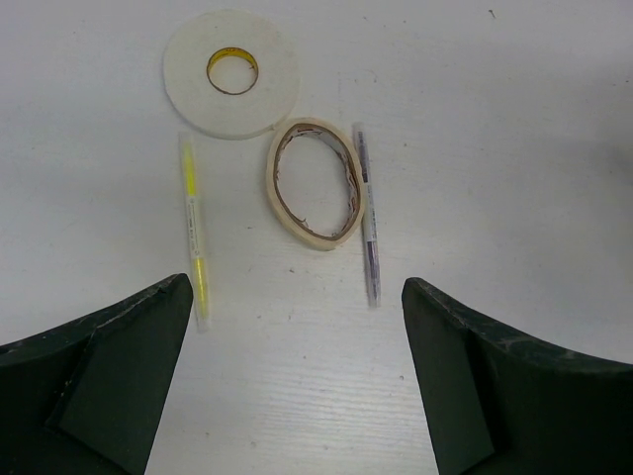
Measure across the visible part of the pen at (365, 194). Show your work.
True size ~ 15.5 cm
Endpoints: (359, 122), (375, 307)
Apparent size = sqrt((375 - 359)**2 + (307 - 122)**2) = 186 px
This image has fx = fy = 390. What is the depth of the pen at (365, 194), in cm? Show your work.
Distance from the camera = focal length * true size / apparent size = 390 * 15.5 / 186 = 32.5 cm
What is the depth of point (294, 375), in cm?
29.5
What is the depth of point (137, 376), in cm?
10.7
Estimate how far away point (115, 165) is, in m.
0.297
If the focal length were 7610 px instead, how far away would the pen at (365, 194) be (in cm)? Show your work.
Distance from the camera = focal length * true size / apparent size = 7610 * 15.5 / 186 = 634.2 cm
